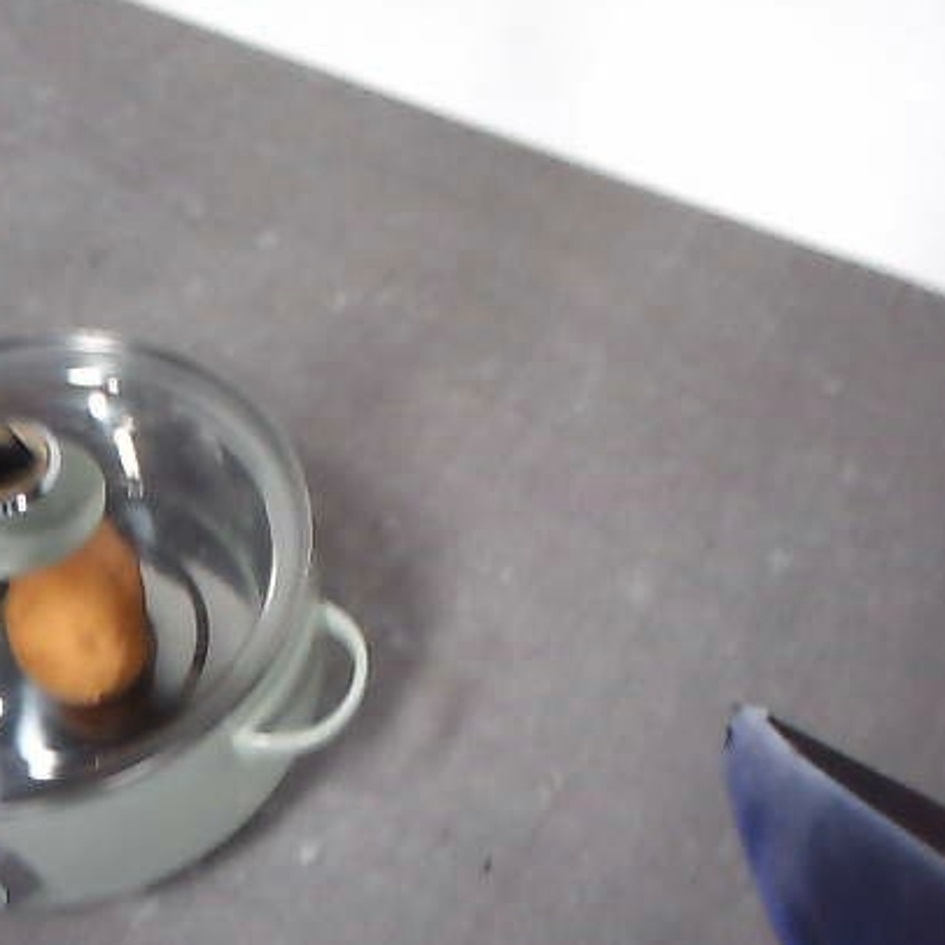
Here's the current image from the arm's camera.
### If this photo were rotated a quarter turn anticlockwise, which part would the potato end up in, top or bottom?
[A] top
[B] bottom
[B] bottom

### If the robot turned its wrist camera as little as possible so that the pot at (232, 787) ended up dead centre, would it turn right or left?
[A] right
[B] left
[B] left

### Suppose two grippers wait at opposite side edges of the image. Which one, left or right, has the longer reach to the potato?
[A] right
[B] left
[A] right

